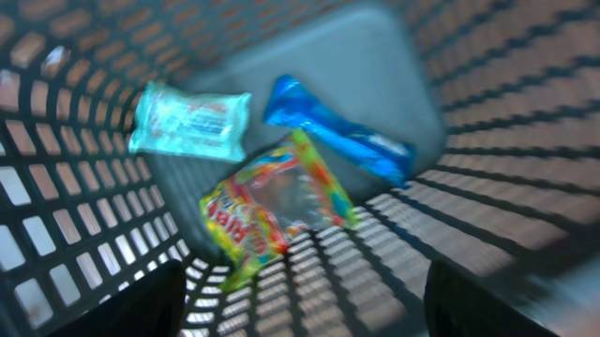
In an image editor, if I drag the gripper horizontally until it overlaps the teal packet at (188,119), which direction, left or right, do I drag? Left
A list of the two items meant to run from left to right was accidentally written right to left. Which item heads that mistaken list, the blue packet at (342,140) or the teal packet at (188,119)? The blue packet
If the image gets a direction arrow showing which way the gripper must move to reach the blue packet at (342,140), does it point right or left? Right
